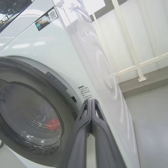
Distance of the white railing at (138, 67) from camera < 73cm? no
Could you estimate how far the surface at (163, 42) is from the camera? (in cm) Roughly is fine. Digits only. 113
closer to camera: the surface at (158, 156) or the surface at (158, 114)? surface at (158, 156)
